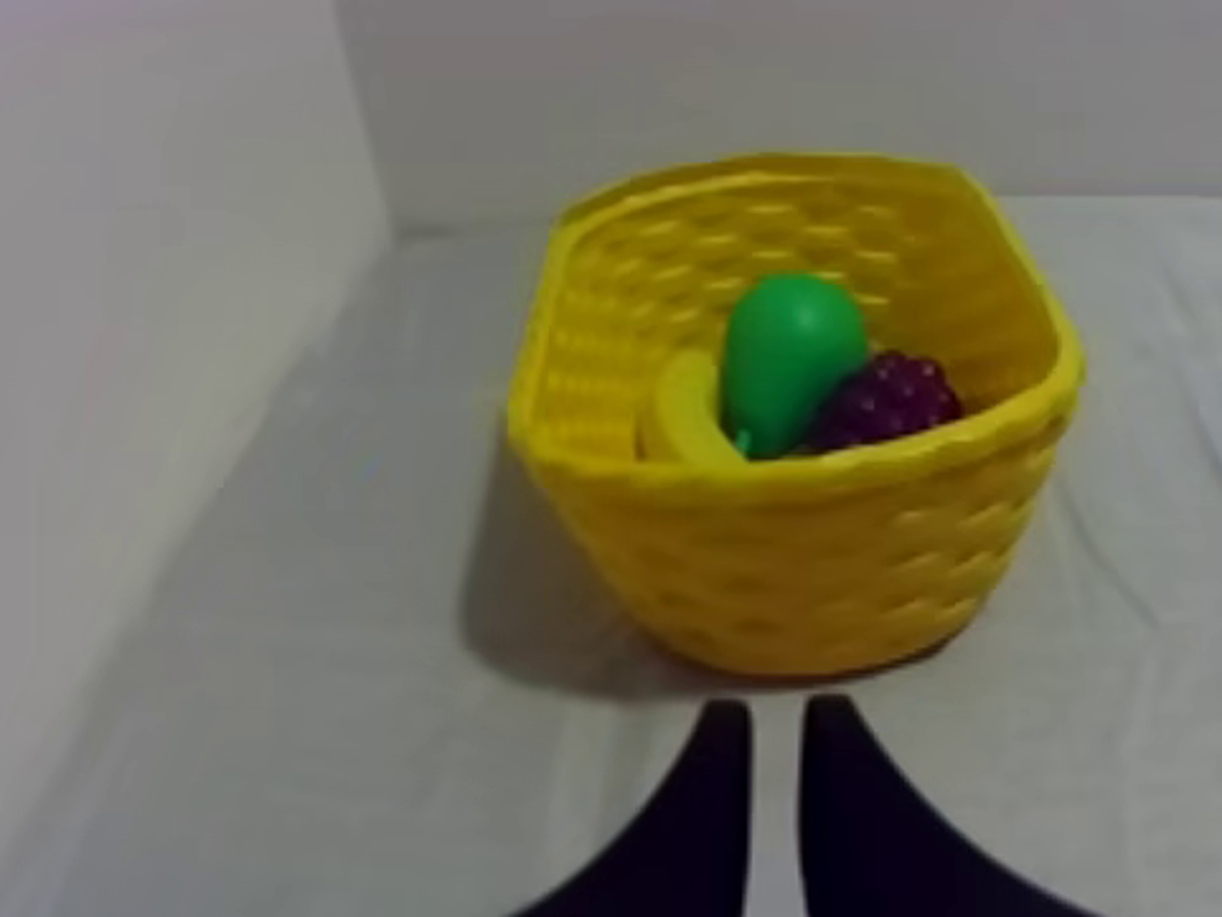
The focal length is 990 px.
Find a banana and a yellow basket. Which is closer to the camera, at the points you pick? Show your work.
Banana: at (682, 415), depth: about 39.9 cm
Yellow basket: at (788, 547), depth: about 27.5 cm
Comparison: 27.5 < 39.9
Closer: yellow basket
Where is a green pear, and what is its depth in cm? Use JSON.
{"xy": [788, 356], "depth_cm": 40.5}
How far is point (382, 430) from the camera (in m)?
0.505
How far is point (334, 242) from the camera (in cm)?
60.5
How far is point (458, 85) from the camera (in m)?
0.626
